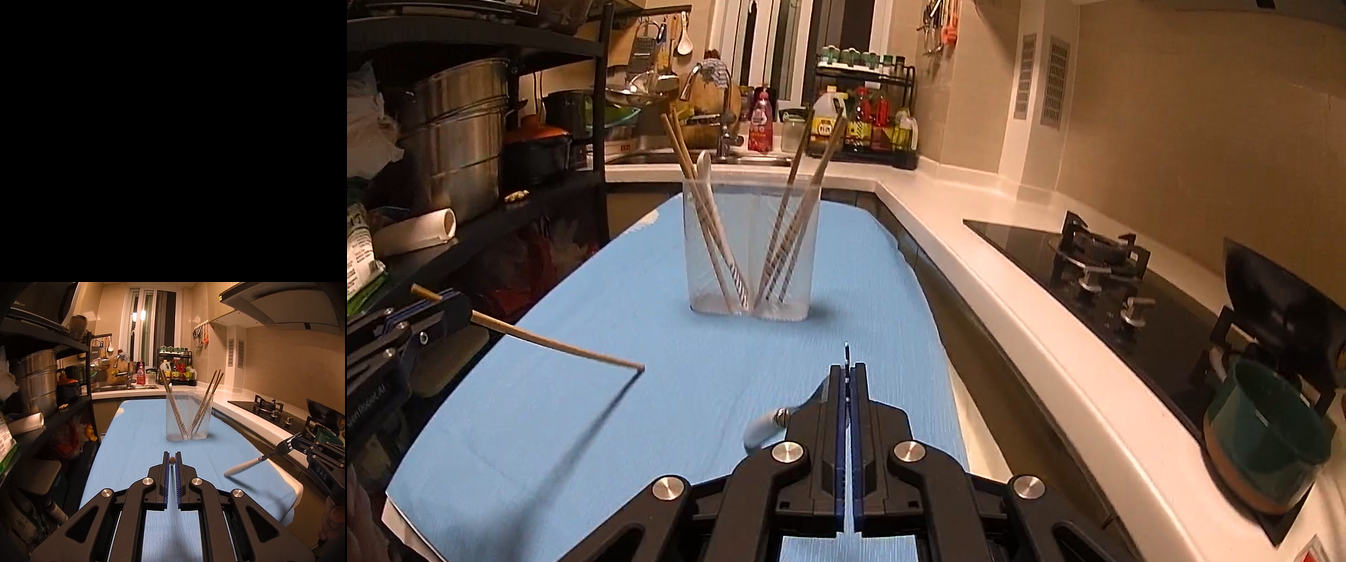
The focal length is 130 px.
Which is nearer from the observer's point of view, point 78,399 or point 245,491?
point 245,491

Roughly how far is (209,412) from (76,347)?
781 mm

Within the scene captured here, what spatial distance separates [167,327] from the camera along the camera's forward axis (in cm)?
139.9

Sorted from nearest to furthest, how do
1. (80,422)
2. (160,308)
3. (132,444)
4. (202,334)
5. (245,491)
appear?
(245,491) < (132,444) < (80,422) < (202,334) < (160,308)

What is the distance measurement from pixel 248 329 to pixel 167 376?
3.412 feet

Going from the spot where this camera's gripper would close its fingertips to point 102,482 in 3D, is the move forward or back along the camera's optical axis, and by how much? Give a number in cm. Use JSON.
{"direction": "forward", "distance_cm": 11.0}

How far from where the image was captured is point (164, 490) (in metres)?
0.071

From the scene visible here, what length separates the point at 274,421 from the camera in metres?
0.470

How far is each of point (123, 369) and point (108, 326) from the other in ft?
2.127

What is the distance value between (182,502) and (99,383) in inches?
63.57

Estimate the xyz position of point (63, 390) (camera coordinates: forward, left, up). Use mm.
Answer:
(572, 652, 190)

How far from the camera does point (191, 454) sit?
362 millimetres

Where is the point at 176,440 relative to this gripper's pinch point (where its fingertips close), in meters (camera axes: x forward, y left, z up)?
(0.298, -0.011, -0.026)

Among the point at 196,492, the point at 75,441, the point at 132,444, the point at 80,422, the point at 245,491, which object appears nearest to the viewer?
the point at 196,492

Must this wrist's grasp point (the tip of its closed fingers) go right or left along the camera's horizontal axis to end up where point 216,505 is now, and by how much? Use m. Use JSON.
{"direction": "right", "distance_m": 0.022}

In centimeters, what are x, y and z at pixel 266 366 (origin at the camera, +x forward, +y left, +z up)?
(85.9, -80.6, 48.2)

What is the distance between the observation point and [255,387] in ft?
3.397

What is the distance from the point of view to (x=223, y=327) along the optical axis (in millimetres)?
1040

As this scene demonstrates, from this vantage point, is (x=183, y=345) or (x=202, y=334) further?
(x=183, y=345)

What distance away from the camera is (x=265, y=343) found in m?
0.807

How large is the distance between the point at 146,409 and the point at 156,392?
0.366 m

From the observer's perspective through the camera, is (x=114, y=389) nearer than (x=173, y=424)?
No

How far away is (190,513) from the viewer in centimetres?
19.2

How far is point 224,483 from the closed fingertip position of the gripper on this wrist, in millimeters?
197

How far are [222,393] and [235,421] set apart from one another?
592 millimetres

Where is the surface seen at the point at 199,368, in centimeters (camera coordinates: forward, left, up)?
(132.5, -28.7, 57.8)

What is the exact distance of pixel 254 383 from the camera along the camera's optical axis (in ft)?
3.414
